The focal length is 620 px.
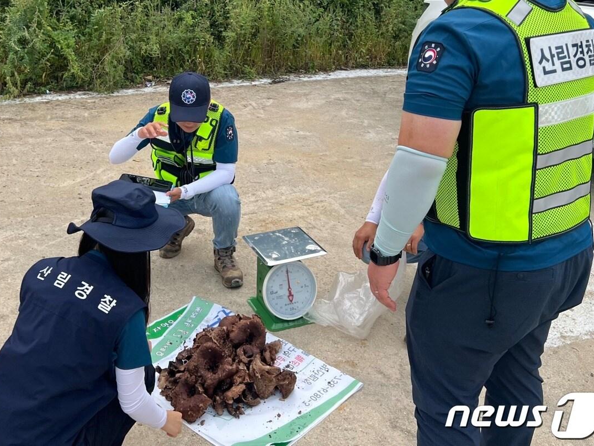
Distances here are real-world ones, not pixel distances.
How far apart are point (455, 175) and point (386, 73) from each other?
22.8 ft

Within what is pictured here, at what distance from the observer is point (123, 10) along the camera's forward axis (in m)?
7.32

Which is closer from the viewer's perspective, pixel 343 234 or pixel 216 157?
pixel 216 157

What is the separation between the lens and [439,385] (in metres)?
1.85

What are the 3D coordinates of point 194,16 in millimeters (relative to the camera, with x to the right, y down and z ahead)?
(-1282, -2570, 7721)

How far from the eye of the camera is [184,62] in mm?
7334

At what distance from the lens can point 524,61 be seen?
1.54m

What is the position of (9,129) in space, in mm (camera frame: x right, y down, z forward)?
(-2511, -814, 5418)

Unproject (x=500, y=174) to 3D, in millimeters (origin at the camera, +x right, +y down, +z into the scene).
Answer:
(527, -124, 1602)

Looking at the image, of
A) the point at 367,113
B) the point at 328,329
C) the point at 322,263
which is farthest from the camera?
the point at 367,113

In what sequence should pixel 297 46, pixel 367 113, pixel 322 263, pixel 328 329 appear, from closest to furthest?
1. pixel 328 329
2. pixel 322 263
3. pixel 367 113
4. pixel 297 46

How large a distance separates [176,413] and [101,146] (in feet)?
11.8

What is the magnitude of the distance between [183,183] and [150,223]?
1.73m

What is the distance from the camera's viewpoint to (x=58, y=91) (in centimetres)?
658

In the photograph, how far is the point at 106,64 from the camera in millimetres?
6611

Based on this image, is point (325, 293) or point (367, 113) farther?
point (367, 113)

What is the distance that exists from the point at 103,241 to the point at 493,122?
3.49 ft

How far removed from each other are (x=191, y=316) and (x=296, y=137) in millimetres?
2929

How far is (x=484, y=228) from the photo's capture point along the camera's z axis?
1.65 meters

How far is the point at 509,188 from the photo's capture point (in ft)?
5.29

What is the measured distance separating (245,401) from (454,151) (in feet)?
4.83

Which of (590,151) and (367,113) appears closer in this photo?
(590,151)

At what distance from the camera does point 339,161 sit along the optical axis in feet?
17.5
